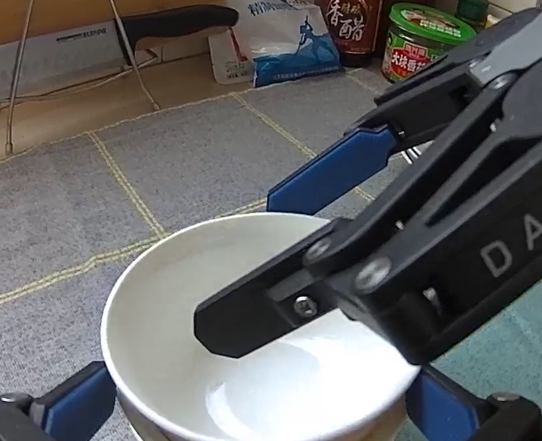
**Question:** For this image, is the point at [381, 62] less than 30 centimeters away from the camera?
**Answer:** No

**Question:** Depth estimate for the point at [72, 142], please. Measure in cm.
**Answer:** Roughly 40.0 centimeters

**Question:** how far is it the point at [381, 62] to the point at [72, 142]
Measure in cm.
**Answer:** Roughly 38.8 centimeters

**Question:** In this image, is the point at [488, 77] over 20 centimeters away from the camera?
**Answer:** No

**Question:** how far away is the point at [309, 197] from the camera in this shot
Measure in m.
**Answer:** Roughly 0.193 meters

